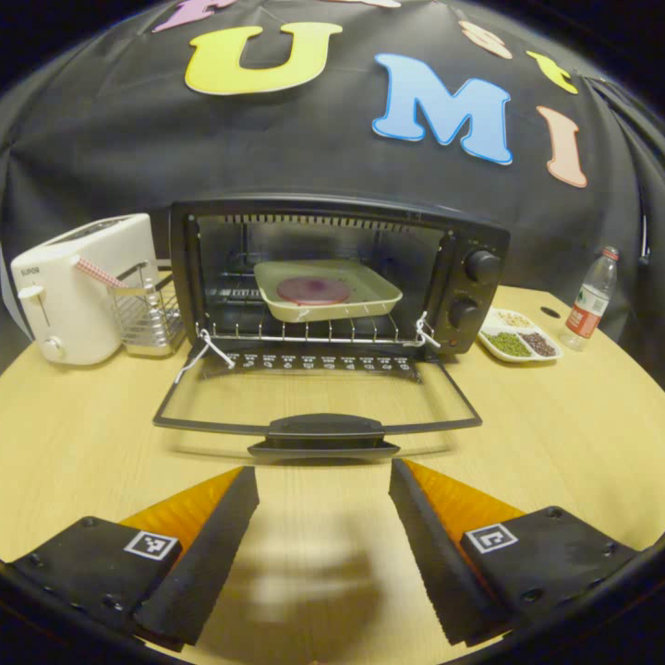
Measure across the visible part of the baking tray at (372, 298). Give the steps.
Actual size ≈ 16.1 cm
Opposite edges: (260, 293), (396, 287)
Size in pixels = √((396 - 260)² + (293 - 287)²) = 136 px
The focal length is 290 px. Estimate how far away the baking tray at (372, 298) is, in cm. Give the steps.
Distance from the camera = focal length × actual size / size in pixels = 290 × 16.1 / 136 = 34.3 cm
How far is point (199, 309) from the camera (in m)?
0.316
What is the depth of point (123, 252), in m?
0.319
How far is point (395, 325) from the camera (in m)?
0.361
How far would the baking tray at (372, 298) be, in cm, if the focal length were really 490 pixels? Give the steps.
Distance from the camera = focal length × actual size / size in pixels = 490 × 16.1 / 136 = 58.0 cm
